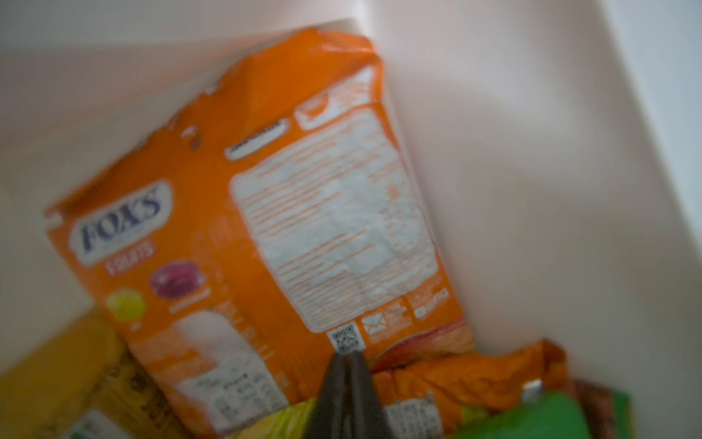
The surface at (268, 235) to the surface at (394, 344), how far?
A string stretched from the surface at (268, 235) to the surface at (394, 344) would measure 6.2 cm.
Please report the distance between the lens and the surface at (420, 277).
The surface at (420, 277) sits 9.3 cm from the camera.
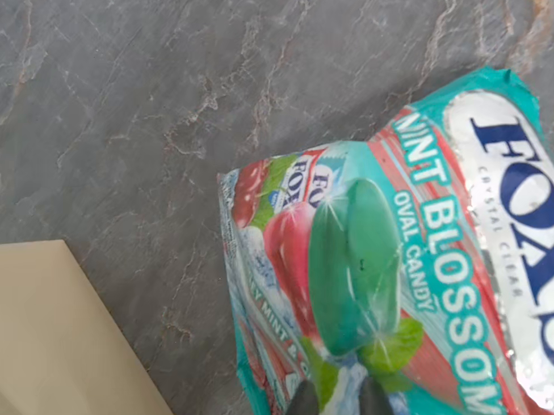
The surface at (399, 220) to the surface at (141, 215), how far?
A string stretched from the surface at (399, 220) to the surface at (141, 215) would measure 15.5 cm.
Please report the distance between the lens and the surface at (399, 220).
The surface at (399, 220) sits 11.7 cm from the camera.
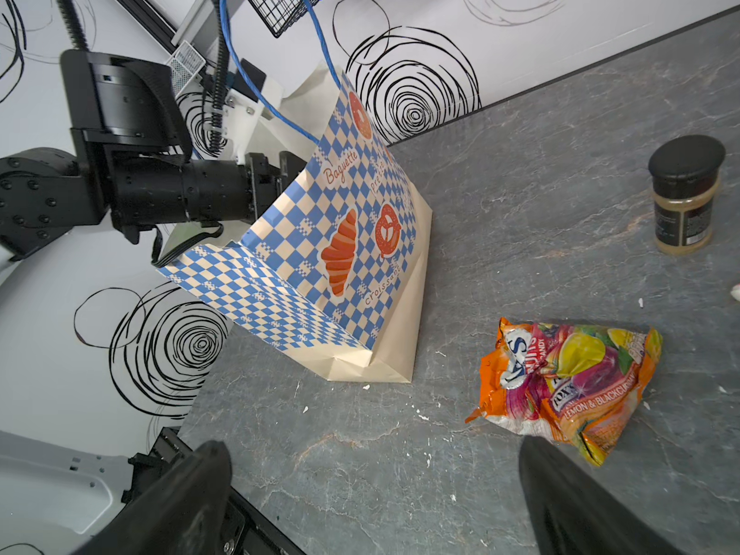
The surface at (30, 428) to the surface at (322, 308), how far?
A string stretched from the surface at (30, 428) to the surface at (322, 308) would measure 68.1 cm.
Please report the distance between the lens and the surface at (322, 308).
The surface at (322, 308) sits 28.2 cm from the camera.
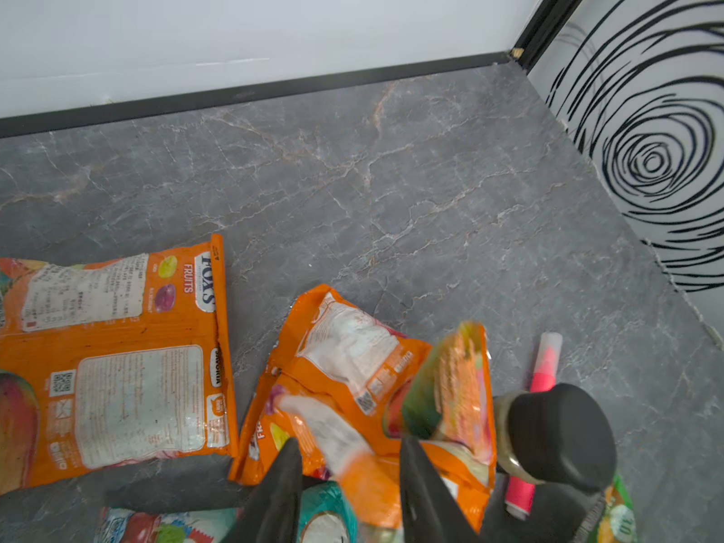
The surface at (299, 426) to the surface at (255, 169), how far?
A string stretched from the surface at (299, 426) to the surface at (255, 169) would measure 20.2 cm.
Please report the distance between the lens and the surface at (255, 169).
The surface at (255, 169) sits 26.7 cm from the camera.
